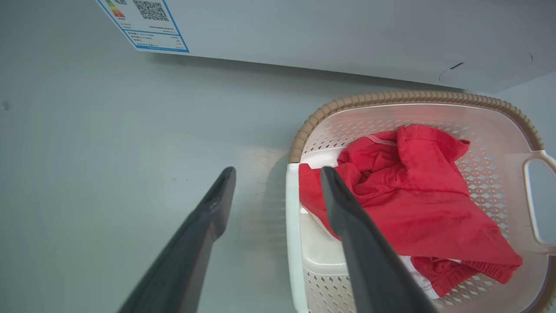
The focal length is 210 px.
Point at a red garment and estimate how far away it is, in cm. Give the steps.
Position in the image: (404, 181)
Endpoints: (385, 132), (488, 275)
Span in pixels = √((488 - 385)² + (275 - 132)²) = 176 px
Actual span ≈ 19.5 cm
Depth = focal length · actual span / span in pixels = 210 · 19.5 / 176 = 23.3 cm
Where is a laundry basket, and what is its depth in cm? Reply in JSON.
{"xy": [481, 120], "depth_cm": 22.7}
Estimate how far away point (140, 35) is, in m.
0.256
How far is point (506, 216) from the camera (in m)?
0.236
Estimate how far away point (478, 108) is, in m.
0.210
